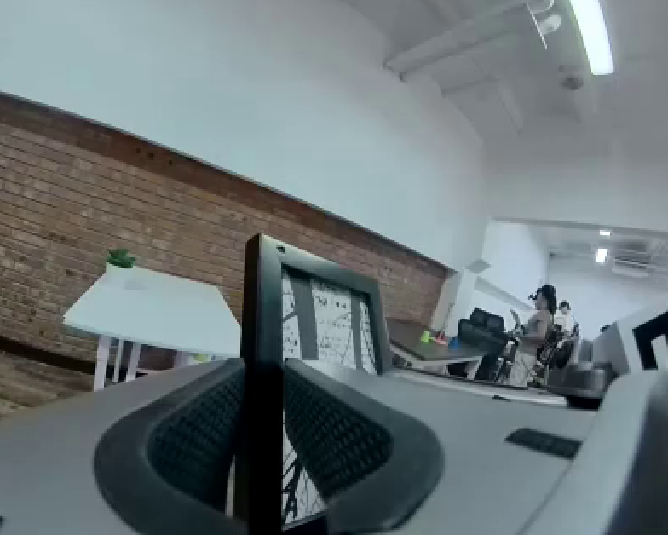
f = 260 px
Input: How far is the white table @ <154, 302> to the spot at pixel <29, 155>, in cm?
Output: 110.1 centimeters
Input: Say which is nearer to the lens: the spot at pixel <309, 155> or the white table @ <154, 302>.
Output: the white table @ <154, 302>
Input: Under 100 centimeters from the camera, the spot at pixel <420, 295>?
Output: no
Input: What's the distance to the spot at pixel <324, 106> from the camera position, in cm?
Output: 151.1 centimeters
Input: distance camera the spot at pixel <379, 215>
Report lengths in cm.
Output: 197.7 centimeters
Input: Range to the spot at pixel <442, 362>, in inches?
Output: 64.5 inches
